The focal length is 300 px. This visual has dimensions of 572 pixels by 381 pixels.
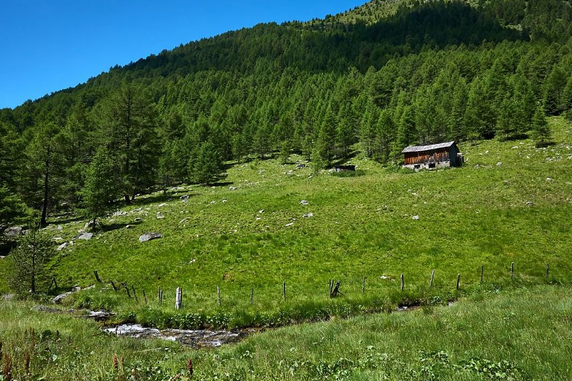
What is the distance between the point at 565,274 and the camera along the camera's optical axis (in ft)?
62.5

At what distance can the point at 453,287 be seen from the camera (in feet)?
61.2

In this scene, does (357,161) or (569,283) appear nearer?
(569,283)

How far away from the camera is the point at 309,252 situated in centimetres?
2632

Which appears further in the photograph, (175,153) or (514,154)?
(175,153)

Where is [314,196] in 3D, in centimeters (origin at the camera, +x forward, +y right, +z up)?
(4230, 421, -95)

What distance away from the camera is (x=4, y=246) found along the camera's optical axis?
1576 inches

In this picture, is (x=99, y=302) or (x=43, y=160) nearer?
(x=99, y=302)

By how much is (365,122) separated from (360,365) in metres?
77.1

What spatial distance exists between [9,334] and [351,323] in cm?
1165

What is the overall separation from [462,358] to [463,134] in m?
76.4

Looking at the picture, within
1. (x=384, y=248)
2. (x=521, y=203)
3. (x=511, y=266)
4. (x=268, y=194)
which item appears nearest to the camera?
(x=511, y=266)

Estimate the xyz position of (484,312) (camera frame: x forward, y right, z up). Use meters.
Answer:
(11.78, 8.33, -5.11)

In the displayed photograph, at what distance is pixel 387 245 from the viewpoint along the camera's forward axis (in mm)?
26399

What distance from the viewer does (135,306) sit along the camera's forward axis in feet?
60.2

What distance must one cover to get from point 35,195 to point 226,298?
51.0 meters

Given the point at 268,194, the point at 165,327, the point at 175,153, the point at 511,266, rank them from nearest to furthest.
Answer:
1. the point at 165,327
2. the point at 511,266
3. the point at 268,194
4. the point at 175,153

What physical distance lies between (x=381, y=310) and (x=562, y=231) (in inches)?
887

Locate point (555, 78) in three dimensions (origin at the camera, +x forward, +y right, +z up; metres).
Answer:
(70.70, 66.67, 27.38)

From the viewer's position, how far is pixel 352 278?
68.7 feet

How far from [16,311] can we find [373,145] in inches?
2794

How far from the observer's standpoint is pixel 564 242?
23.8 metres

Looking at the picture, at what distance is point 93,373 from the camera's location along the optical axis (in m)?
6.97
